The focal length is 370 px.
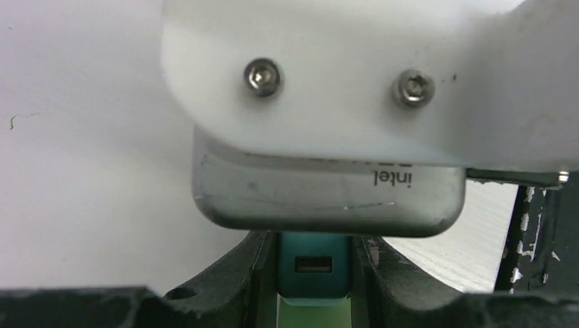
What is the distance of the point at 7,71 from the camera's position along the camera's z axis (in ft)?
0.86

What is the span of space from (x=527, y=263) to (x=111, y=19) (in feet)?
1.05

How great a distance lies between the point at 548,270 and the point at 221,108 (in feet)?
0.76

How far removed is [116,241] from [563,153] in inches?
8.72

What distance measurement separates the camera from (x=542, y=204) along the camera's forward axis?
0.22 metres

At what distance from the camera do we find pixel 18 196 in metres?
0.23

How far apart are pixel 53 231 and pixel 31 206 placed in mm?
21

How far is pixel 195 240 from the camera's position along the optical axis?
215 mm

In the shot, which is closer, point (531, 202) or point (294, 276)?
point (294, 276)

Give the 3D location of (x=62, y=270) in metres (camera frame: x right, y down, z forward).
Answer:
(-0.122, 0.058, 0.210)

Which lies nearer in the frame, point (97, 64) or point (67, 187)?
point (67, 187)

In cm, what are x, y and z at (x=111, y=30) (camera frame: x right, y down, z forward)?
(-12.4, -9.3, 27.4)

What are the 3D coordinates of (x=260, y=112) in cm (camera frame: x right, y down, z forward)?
(-0.4, -0.7, 5.0)

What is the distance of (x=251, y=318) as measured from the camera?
2.79 inches

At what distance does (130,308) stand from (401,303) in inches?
1.72

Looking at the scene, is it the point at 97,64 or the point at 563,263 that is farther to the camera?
the point at 97,64

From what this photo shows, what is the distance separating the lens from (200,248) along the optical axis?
0.700 feet

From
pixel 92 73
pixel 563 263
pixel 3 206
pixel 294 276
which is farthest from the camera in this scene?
pixel 92 73

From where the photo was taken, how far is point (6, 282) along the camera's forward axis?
20.9cm

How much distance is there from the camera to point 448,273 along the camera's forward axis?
0.20 metres

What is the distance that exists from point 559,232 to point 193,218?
0.722 feet

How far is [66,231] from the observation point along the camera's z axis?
0.718 feet

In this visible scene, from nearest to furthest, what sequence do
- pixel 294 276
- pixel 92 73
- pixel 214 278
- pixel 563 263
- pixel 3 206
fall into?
pixel 214 278
pixel 294 276
pixel 563 263
pixel 3 206
pixel 92 73
